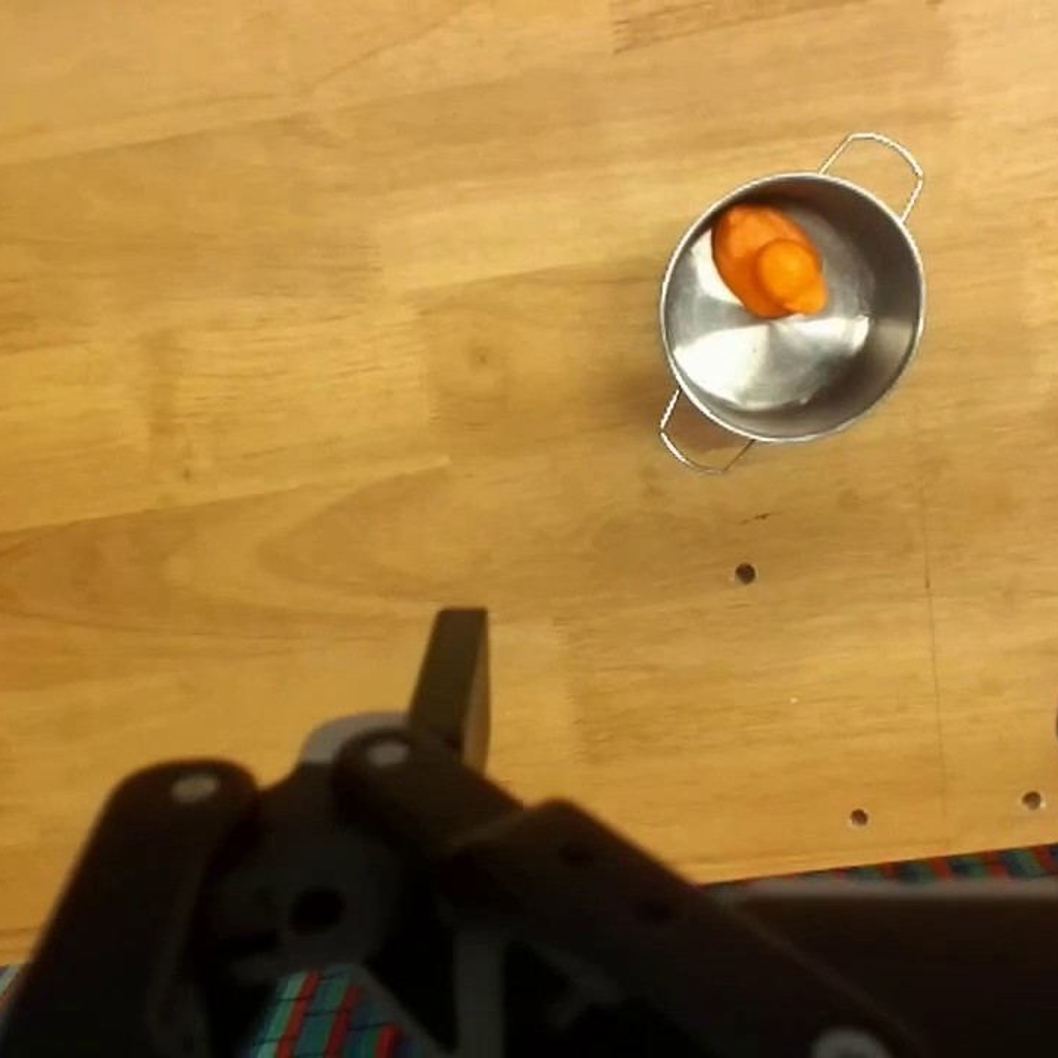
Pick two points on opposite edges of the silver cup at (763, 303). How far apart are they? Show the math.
True span ~ 10.7 cm
Edge pixels: (658, 305), (923, 302)
Span in the image = sqrt((923 - 658)**2 + (305 - 302)**2) = 265 px
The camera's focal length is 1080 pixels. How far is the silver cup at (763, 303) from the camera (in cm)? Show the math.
Depth = focal length * true span / span in the image = 1080 * 10.7 / 265 = 43.6 cm
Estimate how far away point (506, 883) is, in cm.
8.8
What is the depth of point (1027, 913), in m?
0.094
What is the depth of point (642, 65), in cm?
43.3
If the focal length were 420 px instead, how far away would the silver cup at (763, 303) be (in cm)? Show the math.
Depth = focal length * true span / span in the image = 420 * 10.7 / 265 = 17.0 cm
